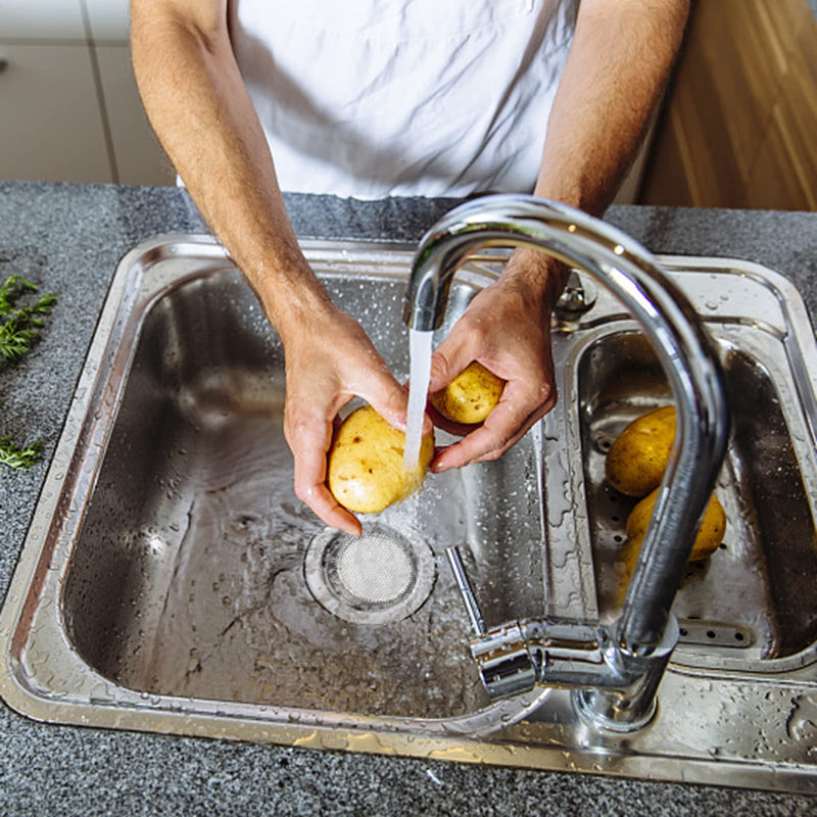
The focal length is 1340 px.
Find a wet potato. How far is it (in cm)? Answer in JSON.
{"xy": [373, 463], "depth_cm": 95.3}
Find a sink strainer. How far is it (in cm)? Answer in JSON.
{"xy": [370, 574], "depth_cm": 111.8}
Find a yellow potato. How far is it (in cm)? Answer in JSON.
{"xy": [639, 529], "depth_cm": 104.9}
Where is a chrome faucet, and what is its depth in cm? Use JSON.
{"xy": [685, 485], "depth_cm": 70.8}
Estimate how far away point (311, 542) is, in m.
1.137
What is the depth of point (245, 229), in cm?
103.6
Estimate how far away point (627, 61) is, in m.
1.145
